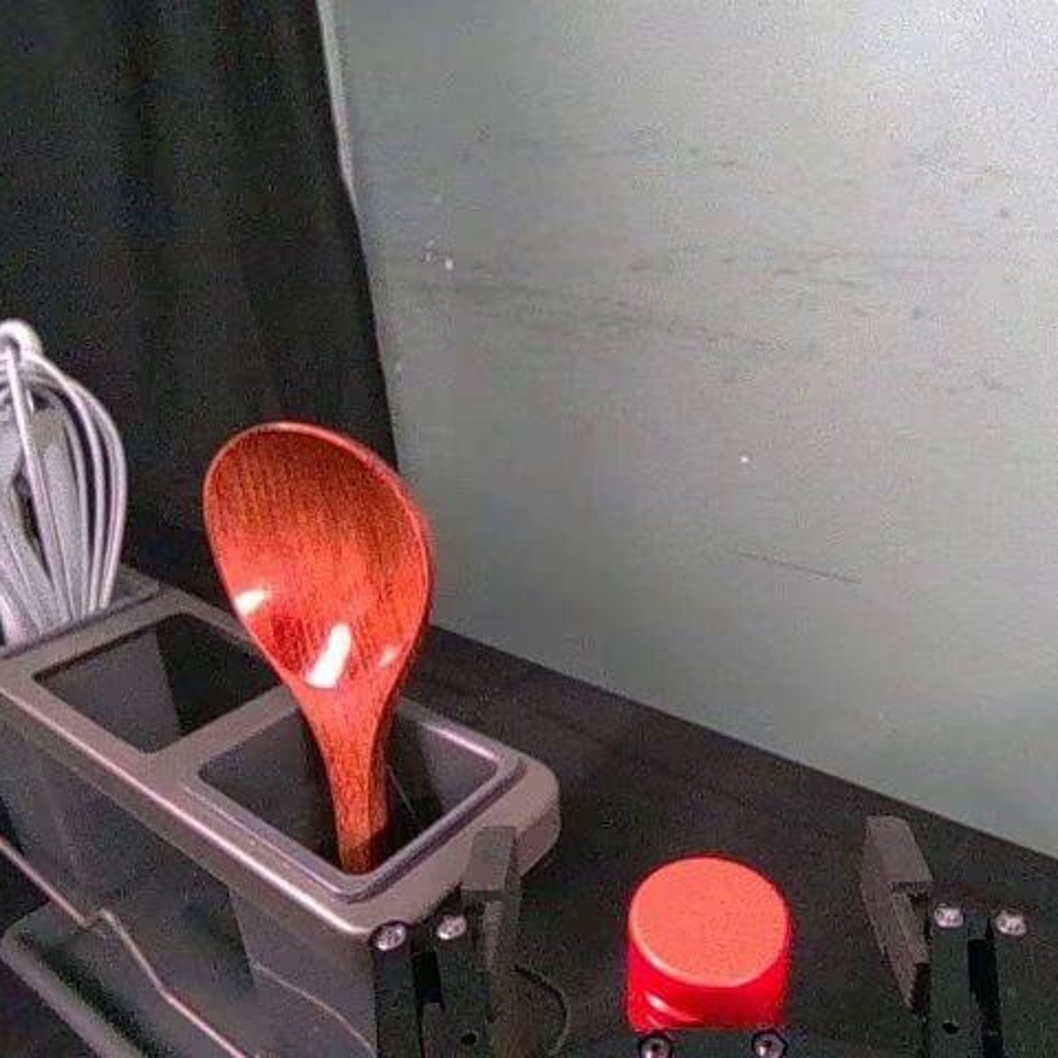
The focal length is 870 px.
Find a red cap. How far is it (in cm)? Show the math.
Position in the image: (710, 946)
Edge pixels: (627, 944), (792, 944)
Size in pixels = 792 - 627 = 165 px
Actual size ≈ 2.9 cm
Distance from the camera = focal length * actual size / size in pixels = 870 * 2.9 / 165 = 15.3 cm
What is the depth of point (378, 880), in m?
0.172
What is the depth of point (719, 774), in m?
0.441
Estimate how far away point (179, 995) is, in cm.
32.1
